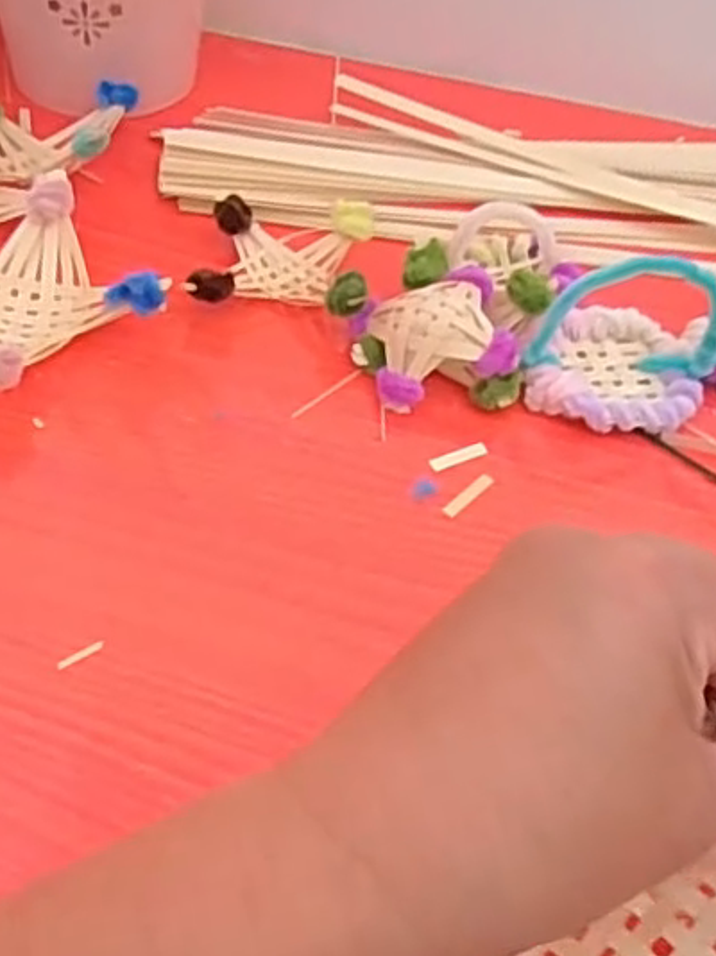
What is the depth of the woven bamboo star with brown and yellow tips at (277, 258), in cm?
43.5
